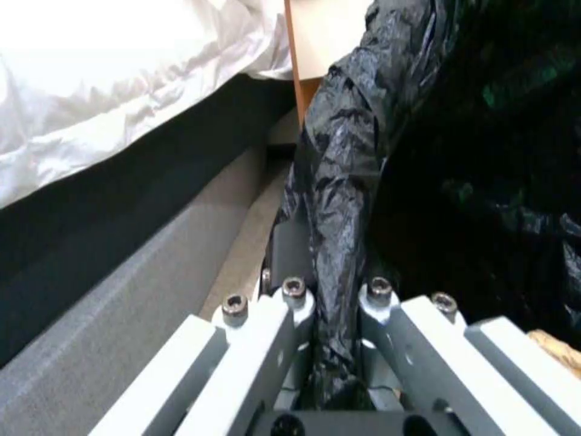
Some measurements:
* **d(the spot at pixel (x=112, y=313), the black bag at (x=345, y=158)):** 417 mm
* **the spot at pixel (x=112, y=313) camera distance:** 409 mm
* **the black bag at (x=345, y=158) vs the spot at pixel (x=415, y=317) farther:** the black bag at (x=345, y=158)
